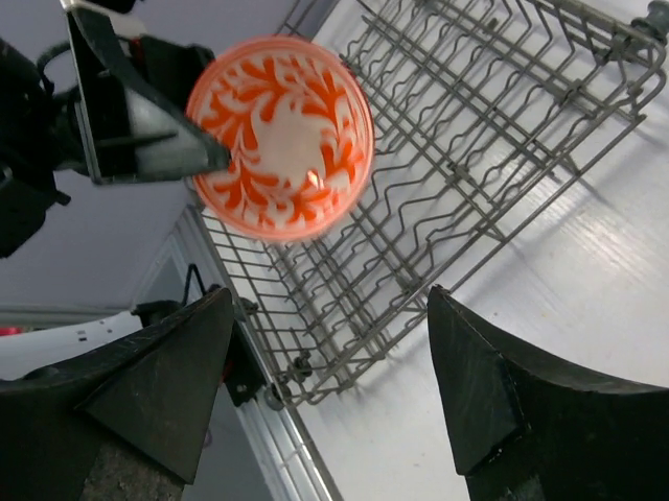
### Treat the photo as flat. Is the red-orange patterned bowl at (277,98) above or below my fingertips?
above

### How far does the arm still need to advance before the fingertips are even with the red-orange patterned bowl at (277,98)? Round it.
6in

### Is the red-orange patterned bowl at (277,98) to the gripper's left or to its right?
left

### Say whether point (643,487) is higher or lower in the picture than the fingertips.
lower

